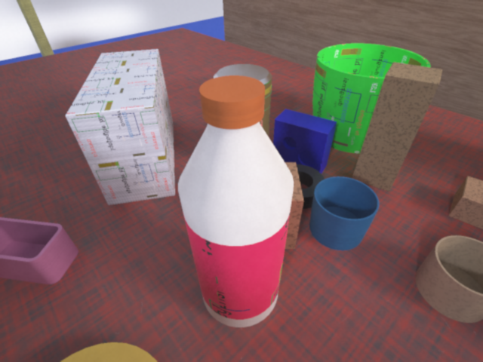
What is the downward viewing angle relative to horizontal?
about 41°
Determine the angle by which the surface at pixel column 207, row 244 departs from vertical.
about 0°
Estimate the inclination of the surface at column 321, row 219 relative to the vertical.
about 2°
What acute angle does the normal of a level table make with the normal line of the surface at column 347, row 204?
about 87°
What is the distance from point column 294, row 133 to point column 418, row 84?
about 5 in
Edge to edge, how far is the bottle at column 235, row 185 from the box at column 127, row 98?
about 4 in
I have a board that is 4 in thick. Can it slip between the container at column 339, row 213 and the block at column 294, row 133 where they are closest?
no
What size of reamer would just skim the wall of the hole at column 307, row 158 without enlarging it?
about 1 in
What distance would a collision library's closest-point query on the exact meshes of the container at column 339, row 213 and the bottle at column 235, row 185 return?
about 2 in
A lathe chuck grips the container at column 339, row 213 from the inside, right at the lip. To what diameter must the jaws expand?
about 2 in
